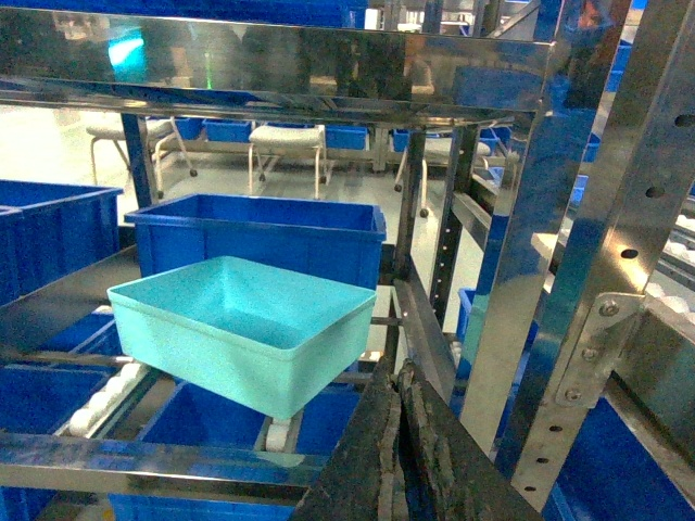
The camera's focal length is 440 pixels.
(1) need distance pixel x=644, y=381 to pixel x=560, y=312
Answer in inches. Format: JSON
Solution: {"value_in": 3.3}
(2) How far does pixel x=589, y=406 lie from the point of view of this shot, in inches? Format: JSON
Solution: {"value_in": 16.3}
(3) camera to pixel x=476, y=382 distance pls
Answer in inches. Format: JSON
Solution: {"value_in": 14.3}
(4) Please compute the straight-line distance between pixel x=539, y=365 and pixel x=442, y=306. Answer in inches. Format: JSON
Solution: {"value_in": 29.1}
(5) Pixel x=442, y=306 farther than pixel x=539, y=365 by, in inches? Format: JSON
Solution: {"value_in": 29.0}
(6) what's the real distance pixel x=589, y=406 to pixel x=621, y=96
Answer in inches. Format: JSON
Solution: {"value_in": 10.9}
